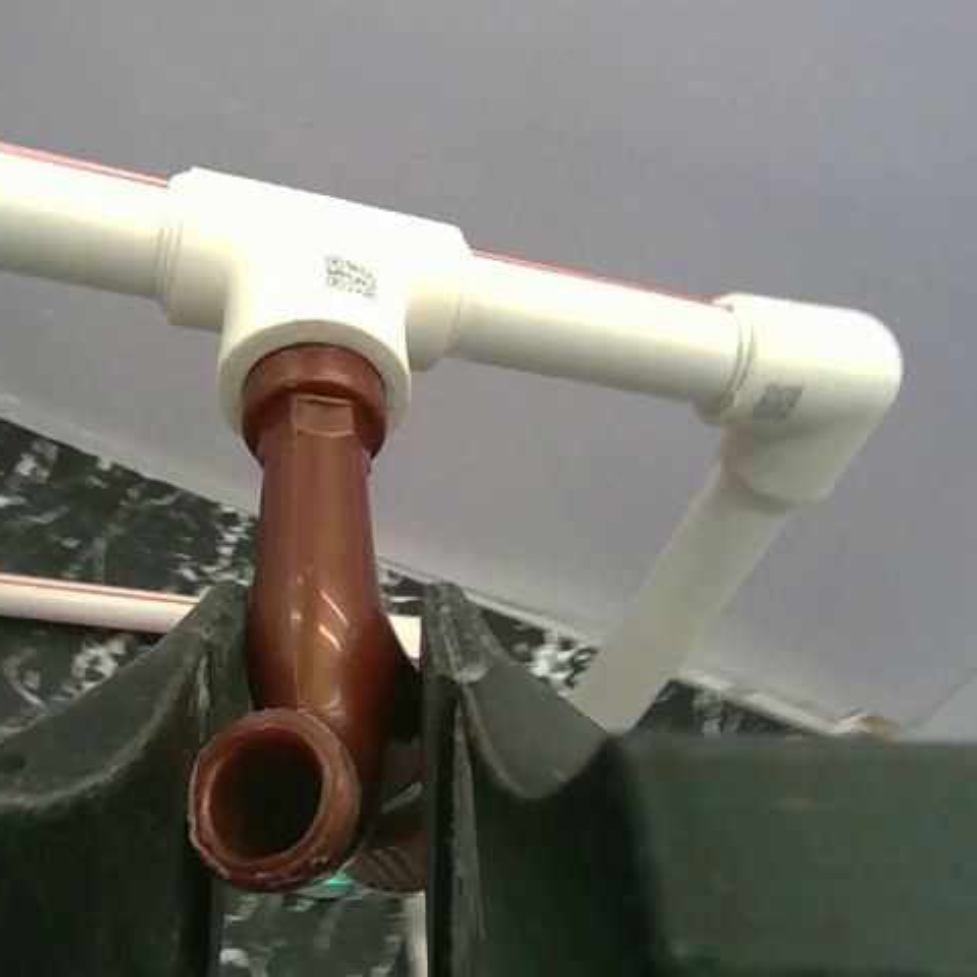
### Check whether the brown faucet at <304, 768> sits less than 8.9 centimetres away from the jaw tips.
A. No
B. Yes
B. Yes

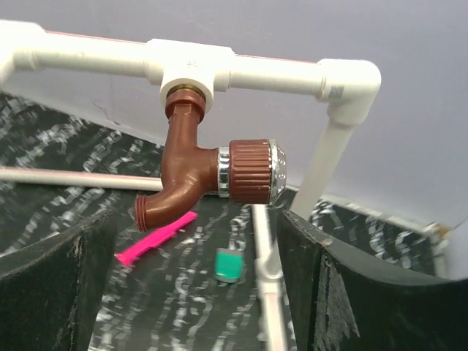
### Check whether the reddish-brown faucet at <243, 167> sits less than 2 centimetres away from the jaw tips.
A. Yes
B. No
B. No

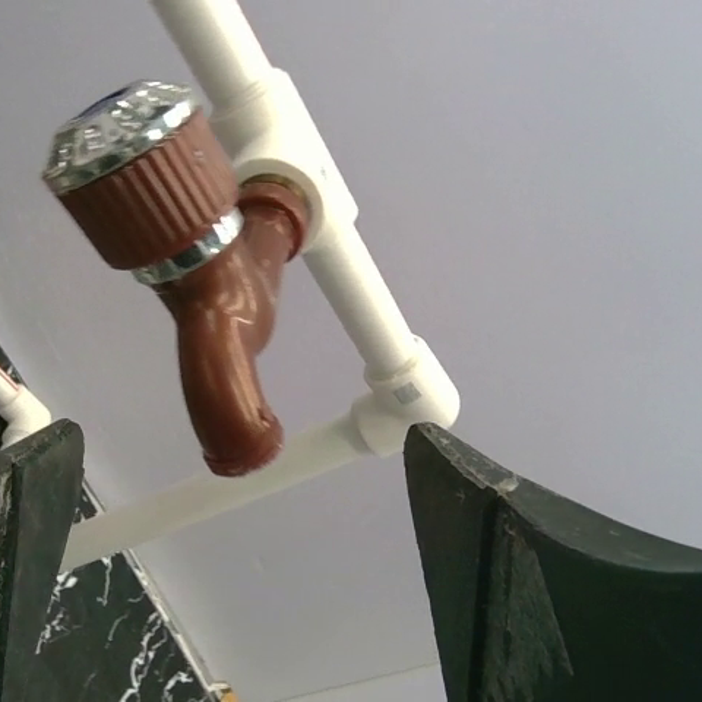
### Check whether the reddish-brown faucet at <180, 227> sits less than 8 centimetres away from the jaw tips.
A. Yes
B. No
A. Yes

